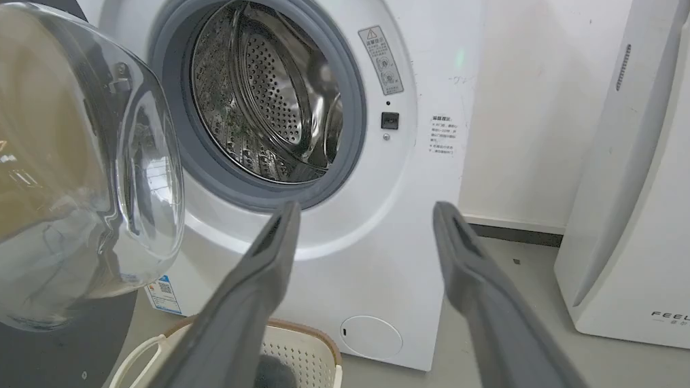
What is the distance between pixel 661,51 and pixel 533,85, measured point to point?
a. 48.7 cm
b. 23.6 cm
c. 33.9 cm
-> c
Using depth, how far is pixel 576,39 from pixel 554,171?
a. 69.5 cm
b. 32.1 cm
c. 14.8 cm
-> b
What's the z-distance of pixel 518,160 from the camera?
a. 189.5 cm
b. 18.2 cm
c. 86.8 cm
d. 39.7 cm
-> c
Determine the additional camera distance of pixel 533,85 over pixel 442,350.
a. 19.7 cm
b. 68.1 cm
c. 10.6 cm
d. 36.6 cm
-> c
